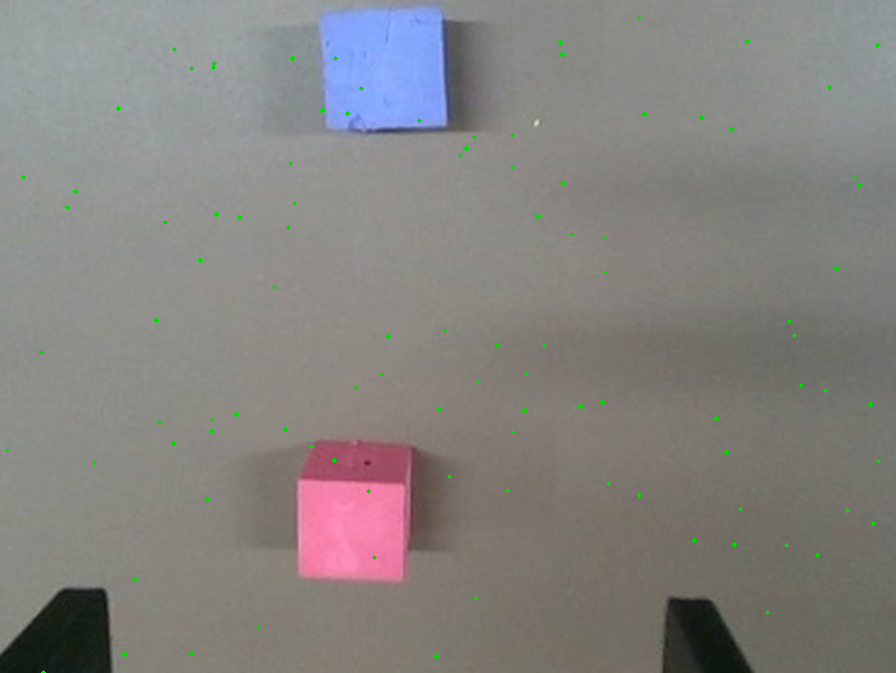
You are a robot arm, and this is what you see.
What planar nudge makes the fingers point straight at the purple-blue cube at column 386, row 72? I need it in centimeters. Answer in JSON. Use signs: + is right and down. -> {"right_cm": -2.1, "down_cm": -14.7}
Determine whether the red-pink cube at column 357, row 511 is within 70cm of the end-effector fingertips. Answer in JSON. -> {"result": true}
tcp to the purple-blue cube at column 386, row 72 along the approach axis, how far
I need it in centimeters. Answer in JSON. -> {"result_cm": 32.6}
